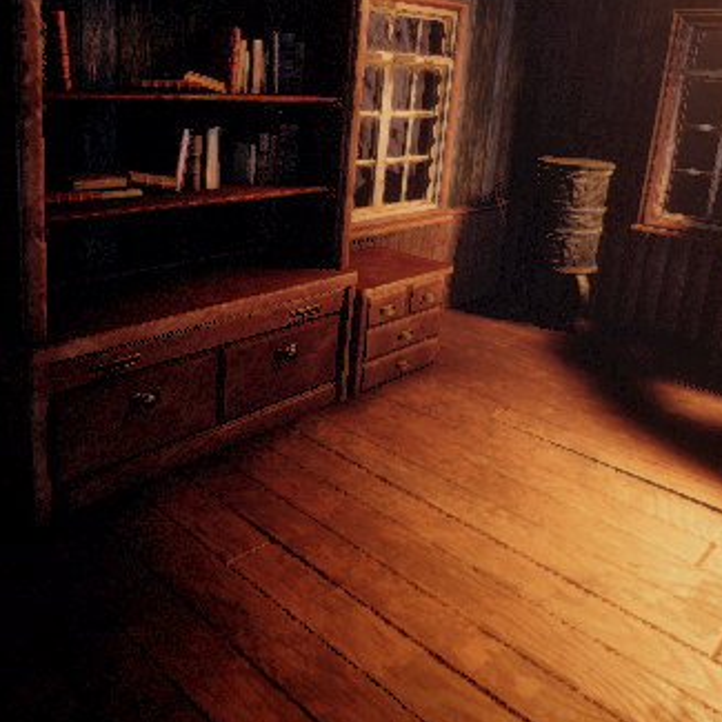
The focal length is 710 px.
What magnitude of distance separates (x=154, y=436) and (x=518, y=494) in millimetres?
1743

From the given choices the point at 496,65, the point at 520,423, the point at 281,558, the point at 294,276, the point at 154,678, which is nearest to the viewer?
the point at 154,678

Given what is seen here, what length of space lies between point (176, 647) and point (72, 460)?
92 centimetres

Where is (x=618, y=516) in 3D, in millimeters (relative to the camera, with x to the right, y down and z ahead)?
(1126, 664, 3625)

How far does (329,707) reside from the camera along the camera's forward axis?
241 cm

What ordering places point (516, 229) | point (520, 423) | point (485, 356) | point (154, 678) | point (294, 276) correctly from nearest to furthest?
1. point (154, 678)
2. point (294, 276)
3. point (520, 423)
4. point (485, 356)
5. point (516, 229)

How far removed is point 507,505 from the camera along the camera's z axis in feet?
11.8

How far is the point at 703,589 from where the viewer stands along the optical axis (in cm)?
322

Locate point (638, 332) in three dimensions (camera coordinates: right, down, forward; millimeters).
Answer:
(2158, -287, 6152)

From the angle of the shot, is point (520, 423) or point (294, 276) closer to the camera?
point (294, 276)

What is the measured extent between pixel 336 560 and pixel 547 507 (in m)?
1.11

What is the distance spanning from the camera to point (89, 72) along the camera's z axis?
9.98 ft

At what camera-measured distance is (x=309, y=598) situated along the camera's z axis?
2824mm

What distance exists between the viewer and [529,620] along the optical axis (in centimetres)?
290

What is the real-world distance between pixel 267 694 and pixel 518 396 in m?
2.76

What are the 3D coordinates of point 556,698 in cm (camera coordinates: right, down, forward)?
(58, 104, 260)

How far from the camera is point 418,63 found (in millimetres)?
4954

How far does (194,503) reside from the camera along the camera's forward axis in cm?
325

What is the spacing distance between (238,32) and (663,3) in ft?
12.1

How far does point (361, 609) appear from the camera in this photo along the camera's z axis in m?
2.81

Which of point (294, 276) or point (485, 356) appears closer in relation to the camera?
point (294, 276)

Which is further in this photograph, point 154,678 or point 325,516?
point 325,516

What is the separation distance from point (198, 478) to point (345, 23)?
8.06 feet
